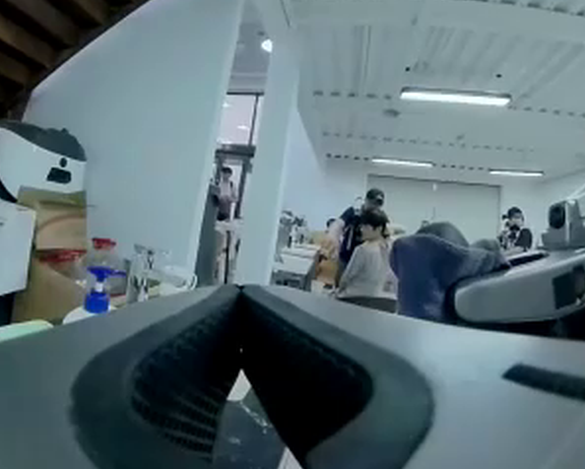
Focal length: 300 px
which one closer to camera, point (x=89, y=302) or point (x=245, y=249)? Answer: point (x=89, y=302)
From where this photo was taken, how far away is point (x=237, y=115)? (in m) A rough figure will do. Leave out the unit. Answer: 4.8
Could you estimate how far point (x=42, y=46) is from the camera? (in m) A rough figure will do. Leave out the unit. Answer: 1.3
From the camera, how far is point (x=91, y=115)? (in m) A rough figure will do. Leave out the unit. Answer: 1.5
